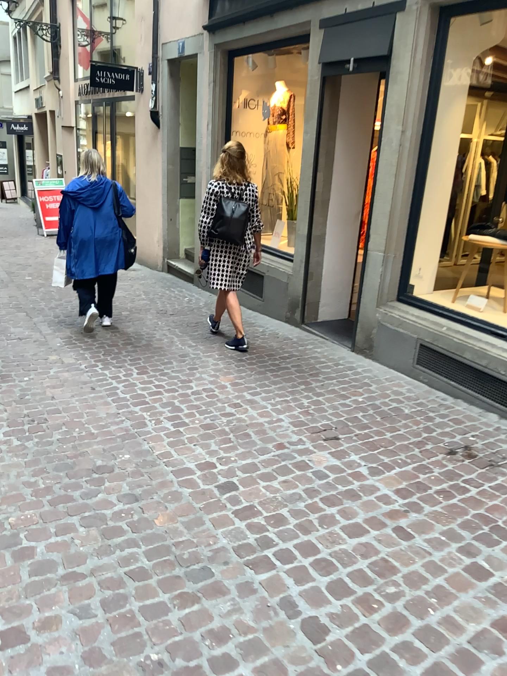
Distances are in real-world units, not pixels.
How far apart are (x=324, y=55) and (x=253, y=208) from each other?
4.38ft

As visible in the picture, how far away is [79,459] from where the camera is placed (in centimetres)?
282

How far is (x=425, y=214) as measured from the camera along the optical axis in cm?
419

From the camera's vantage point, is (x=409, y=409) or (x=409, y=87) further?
(x=409, y=87)

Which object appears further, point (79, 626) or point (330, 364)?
point (330, 364)

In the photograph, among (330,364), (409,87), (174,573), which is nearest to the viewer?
(174,573)

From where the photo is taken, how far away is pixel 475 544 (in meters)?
2.23

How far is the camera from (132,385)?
3.82m

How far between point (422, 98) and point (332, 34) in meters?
1.00

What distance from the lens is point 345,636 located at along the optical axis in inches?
70.6

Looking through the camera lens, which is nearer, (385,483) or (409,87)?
(385,483)

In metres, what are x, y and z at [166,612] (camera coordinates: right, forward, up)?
(-0.28, 1.86, -0.93)

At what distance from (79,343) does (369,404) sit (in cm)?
246

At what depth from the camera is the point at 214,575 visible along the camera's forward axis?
204 centimetres

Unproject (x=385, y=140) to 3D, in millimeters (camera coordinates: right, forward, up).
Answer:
(946, 4012, 1355)

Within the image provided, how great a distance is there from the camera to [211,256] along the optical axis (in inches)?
176

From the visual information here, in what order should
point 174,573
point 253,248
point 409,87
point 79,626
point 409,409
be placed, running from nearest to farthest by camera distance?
point 79,626 → point 174,573 → point 409,409 → point 409,87 → point 253,248

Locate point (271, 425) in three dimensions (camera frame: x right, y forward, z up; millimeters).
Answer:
(113, 3277, -549)

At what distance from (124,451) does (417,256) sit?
2.64 m

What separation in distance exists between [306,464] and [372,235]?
2061mm

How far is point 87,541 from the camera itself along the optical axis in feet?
7.20

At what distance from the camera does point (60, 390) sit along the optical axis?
370cm

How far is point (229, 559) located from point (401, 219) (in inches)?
111
